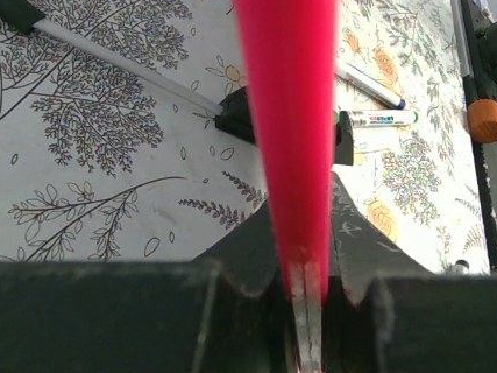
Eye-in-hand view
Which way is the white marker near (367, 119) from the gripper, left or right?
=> right
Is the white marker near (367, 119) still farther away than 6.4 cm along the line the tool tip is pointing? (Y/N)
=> Y
